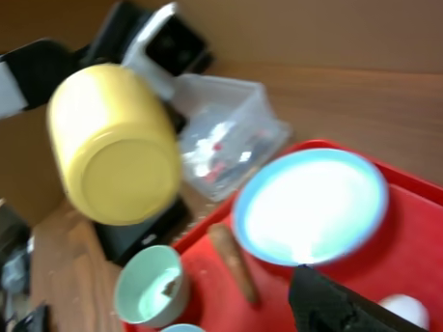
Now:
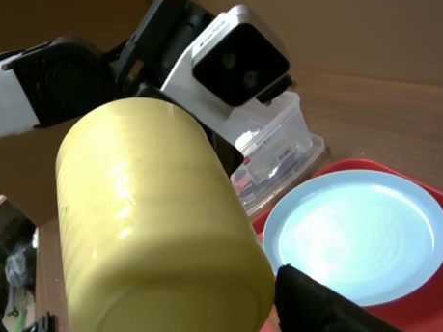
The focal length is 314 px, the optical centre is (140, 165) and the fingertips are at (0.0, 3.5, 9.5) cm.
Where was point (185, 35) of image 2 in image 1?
[136, 30]
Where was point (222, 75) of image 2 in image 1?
[164, 53]
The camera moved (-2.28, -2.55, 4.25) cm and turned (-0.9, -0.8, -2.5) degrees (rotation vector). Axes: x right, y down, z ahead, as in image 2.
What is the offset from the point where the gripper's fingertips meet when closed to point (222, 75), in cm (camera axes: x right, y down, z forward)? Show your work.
In image 1: (164, 53)
Lens distortion: small
Without the rotation = (164, 53) rotated by (0.9, 0.8, 2.5) degrees = (174, 49)
Disparity in x = 174 - 222 = -48 px
Pixels from centre = 174 - 140 = 34 px
Depth = (focal length × move right - pixels from centre × move ahead) / disparity = (314 × (-2.28) - 34 × 4.25) / (-48) = (-715.92 - 144.5) / (-48) = -860.42 / (-48) = 17.9 cm
Right of the camera = (x - centre x) × depth / focal length = (222 - 140) × 17.9 / 314 = 4.7 cm
Down from the camera = (y - centre y) × depth / focal length = (75 - 165) × 17.9 / 314 = -5.1 cm
From the fingertips = (right, down, depth) - fingertips = (4.7, -5.1, 17.9) - (0.0, 3.5, 9.5) = (4.7, -8.6, 8.4) cm
Would closing now pinch that exact spot? no
